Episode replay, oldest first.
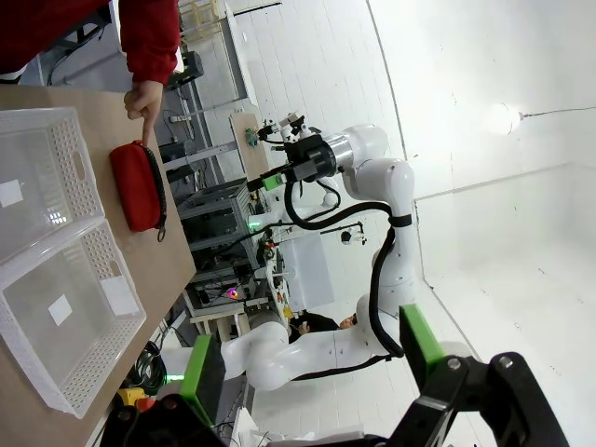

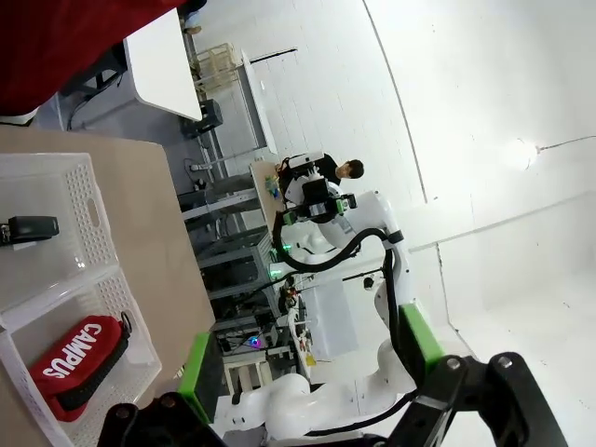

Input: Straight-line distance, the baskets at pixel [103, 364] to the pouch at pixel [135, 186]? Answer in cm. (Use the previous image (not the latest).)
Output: 41
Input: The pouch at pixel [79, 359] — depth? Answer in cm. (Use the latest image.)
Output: 40
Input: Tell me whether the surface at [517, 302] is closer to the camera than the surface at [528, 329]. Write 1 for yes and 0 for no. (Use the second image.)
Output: 0
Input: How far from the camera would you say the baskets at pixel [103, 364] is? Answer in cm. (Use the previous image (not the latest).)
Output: 46
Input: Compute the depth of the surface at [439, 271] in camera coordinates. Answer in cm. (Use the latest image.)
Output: 456
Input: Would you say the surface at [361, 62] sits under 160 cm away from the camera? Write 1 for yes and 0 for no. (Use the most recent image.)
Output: 0
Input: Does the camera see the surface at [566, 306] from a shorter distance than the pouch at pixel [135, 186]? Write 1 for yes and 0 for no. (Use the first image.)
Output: 0
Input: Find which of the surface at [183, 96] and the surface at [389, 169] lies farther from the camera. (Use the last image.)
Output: surface at [389, 169]
